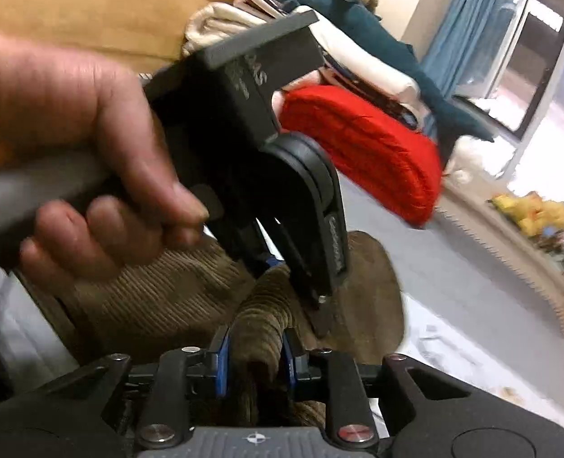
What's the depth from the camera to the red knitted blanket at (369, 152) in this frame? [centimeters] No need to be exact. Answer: 98
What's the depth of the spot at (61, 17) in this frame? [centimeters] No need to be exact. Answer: 82
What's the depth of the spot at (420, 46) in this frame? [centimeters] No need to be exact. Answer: 159
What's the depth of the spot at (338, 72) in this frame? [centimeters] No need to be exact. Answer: 108
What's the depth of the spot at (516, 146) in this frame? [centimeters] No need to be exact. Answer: 184
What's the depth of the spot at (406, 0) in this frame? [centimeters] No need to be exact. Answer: 128
